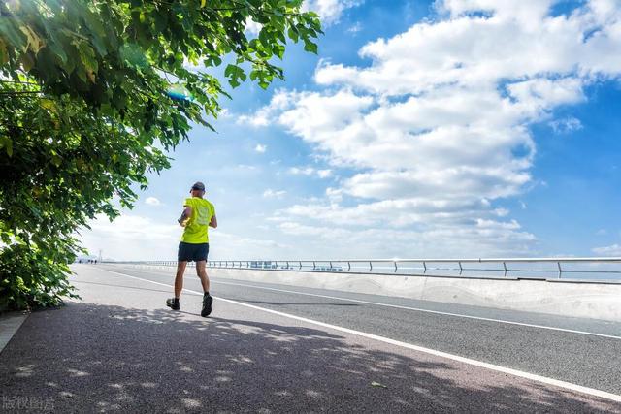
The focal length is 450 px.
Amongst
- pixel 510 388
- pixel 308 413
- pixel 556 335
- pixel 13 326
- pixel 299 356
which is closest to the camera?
pixel 308 413

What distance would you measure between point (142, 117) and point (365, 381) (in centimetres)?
341

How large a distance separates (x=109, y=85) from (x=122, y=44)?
70 centimetres

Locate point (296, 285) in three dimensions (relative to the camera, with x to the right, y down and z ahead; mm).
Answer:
(-726, 4057, 23250)

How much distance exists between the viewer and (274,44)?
15.3 feet

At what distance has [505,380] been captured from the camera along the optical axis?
12.8 feet

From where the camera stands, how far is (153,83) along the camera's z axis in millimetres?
4961

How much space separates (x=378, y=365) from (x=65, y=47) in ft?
11.9

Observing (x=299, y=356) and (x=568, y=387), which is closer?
(x=568, y=387)

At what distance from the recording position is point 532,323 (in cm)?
825

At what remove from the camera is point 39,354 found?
4.26 meters

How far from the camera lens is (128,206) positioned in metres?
8.41

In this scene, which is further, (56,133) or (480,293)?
(480,293)

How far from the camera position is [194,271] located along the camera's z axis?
1630 inches

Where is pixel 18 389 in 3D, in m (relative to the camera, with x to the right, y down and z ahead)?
(-2.07, 1.29, 3.19)

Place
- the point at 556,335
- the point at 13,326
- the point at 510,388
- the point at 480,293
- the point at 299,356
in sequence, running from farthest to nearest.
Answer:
the point at 480,293 > the point at 556,335 > the point at 13,326 > the point at 299,356 > the point at 510,388

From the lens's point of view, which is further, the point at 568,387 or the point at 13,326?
the point at 13,326

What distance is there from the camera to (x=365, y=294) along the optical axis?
16.8m

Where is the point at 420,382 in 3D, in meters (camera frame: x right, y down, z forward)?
(0.91, 1.45, 3.71)

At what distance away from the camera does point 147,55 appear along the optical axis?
6.31 metres

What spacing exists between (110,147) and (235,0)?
2.96 metres

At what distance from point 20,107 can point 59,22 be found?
3337mm

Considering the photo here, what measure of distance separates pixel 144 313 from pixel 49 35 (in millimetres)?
5937
